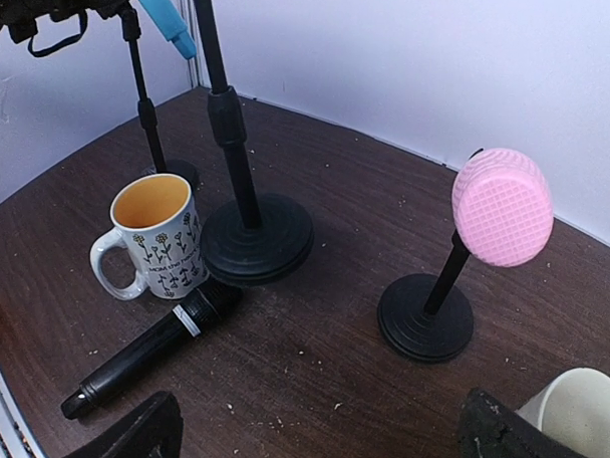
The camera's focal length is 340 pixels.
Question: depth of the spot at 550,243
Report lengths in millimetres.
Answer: I'd estimate 441 mm.

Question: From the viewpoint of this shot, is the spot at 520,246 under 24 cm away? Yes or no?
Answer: yes

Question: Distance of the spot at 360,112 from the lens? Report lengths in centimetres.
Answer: Close to 65.3 cm.

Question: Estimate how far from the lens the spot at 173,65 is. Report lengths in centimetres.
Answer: 80.2 cm.

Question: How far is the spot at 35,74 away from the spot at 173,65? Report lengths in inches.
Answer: I'd say 15.0 in.

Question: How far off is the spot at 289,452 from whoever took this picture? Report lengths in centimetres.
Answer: 25.9 cm or so.

